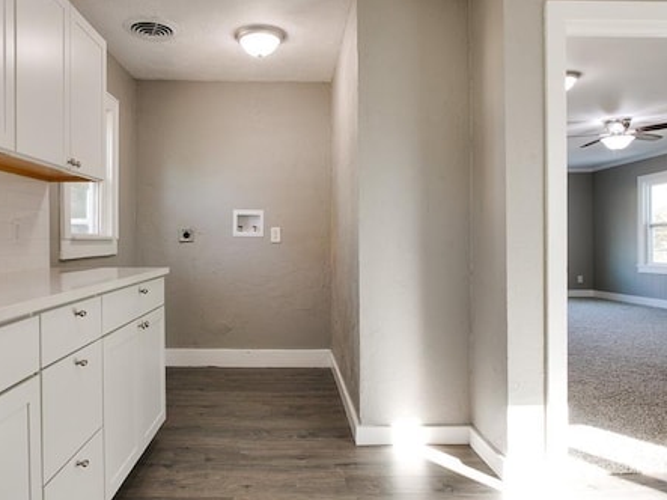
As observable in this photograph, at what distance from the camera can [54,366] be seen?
1.24 m

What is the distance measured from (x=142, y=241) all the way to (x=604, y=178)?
28.5 feet

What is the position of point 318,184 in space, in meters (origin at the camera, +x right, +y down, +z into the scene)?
(-0.14, -0.57, 3.88)

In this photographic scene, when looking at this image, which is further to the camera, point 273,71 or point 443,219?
point 273,71

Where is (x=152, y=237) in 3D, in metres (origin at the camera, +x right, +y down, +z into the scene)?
(-1.55, -0.11, 3.75)

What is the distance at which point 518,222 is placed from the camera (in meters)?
2.04

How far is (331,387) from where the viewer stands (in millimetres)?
3337

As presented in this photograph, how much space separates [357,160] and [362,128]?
166 mm

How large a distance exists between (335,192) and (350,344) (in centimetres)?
133

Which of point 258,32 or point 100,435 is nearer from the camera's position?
point 100,435

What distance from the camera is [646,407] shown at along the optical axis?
299 centimetres

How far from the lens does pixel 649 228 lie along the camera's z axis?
8.12 meters

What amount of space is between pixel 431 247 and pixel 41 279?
1.82 metres

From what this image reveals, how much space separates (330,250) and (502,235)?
196 cm

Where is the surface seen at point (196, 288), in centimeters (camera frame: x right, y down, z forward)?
(-118, 32, 379)

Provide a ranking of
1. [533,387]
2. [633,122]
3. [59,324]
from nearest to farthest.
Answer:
[59,324] → [533,387] → [633,122]

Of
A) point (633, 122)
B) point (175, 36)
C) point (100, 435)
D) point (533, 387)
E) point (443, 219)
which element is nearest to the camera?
point (100, 435)

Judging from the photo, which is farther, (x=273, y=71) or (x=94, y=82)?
(x=273, y=71)

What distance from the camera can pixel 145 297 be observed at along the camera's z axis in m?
2.06

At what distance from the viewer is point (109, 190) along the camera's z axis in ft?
10.5

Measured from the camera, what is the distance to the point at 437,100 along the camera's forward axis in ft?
7.90

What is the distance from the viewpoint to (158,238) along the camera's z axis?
3.75m

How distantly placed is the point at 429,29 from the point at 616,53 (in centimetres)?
212
